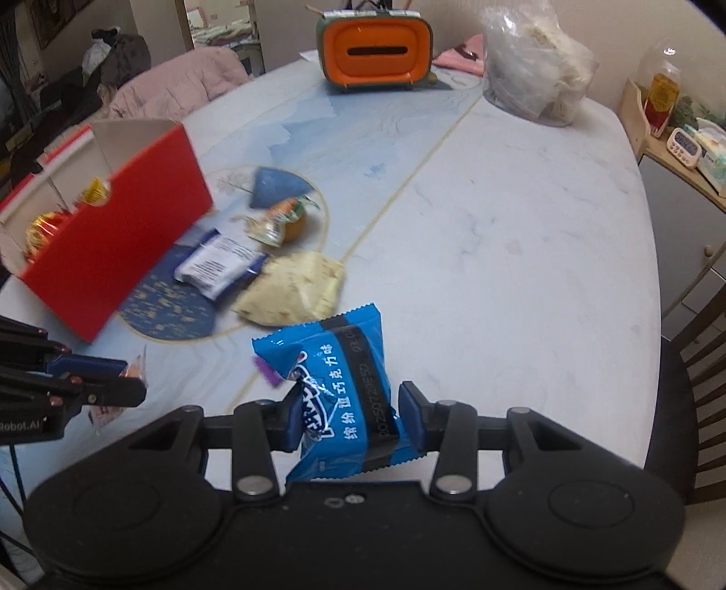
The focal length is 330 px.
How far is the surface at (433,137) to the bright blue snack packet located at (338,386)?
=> 39.6 cm
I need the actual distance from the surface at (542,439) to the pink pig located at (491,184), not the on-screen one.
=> not in this picture
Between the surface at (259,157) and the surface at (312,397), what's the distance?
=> 37.1 cm
